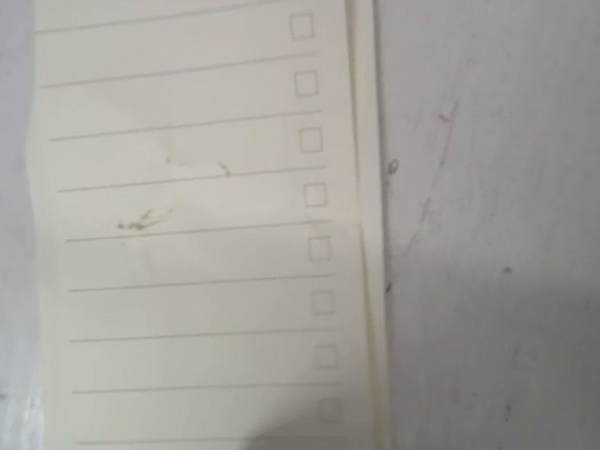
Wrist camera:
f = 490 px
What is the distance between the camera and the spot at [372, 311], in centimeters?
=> 9.6 centimeters
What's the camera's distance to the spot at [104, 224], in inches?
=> 3.9 inches
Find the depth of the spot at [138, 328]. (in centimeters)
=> 9.9 centimeters
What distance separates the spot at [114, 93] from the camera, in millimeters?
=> 98 millimeters
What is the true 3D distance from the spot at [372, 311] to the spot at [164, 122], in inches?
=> 2.2 inches
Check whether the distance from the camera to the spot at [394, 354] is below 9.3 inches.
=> yep
